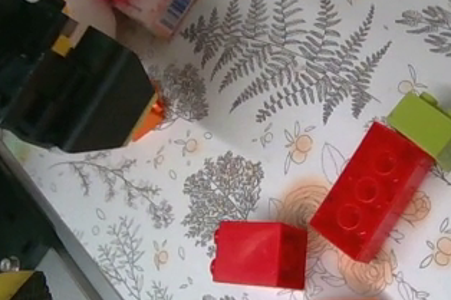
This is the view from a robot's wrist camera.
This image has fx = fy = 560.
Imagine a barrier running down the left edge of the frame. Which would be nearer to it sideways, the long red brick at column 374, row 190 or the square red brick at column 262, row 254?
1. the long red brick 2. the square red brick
2
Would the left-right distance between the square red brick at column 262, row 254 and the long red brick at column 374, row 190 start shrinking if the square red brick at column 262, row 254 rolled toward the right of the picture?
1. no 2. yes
2
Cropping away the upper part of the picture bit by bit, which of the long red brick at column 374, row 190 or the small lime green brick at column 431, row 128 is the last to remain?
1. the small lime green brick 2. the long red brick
2
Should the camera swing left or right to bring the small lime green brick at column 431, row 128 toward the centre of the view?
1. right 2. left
1
